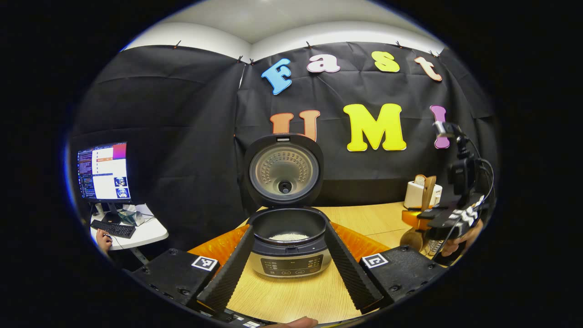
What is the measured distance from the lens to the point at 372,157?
68.0 cm

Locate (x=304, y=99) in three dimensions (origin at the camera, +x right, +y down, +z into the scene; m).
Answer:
(0.088, -0.468, 0.820)

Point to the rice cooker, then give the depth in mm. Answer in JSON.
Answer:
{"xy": [288, 255], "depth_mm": 205}

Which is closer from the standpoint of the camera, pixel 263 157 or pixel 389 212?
pixel 263 157

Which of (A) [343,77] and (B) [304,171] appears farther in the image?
(A) [343,77]

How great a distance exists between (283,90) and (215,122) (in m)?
0.521

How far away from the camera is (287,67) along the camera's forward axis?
32.63 inches

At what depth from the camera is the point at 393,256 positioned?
0.057 meters

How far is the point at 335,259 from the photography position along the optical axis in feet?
0.324

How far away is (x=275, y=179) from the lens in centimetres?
40.8

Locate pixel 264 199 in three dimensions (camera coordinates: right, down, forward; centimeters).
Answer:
(-7.7, 11.4, 40.9)

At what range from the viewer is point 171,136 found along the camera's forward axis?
60.8 centimetres

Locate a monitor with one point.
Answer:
(104, 171)

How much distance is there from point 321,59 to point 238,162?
3.350ft

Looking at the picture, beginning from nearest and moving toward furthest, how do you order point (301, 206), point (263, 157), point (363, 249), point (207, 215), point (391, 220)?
1. point (363, 249)
2. point (263, 157)
3. point (301, 206)
4. point (391, 220)
5. point (207, 215)

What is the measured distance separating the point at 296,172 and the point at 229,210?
0.747 m

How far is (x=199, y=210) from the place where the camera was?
29.12 inches

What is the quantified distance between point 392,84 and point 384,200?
776mm

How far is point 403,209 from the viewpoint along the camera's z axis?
55.4 cm
